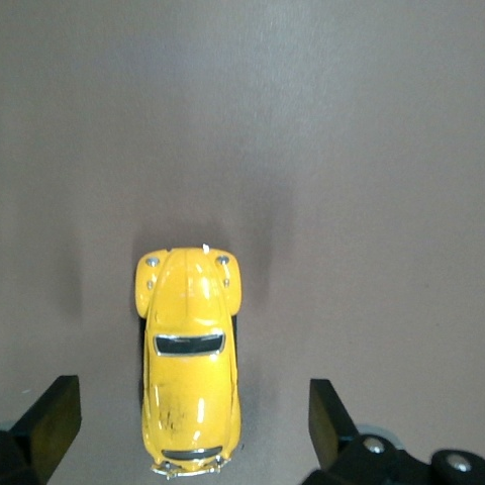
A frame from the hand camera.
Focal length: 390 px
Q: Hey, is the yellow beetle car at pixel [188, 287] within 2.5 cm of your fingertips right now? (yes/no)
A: no
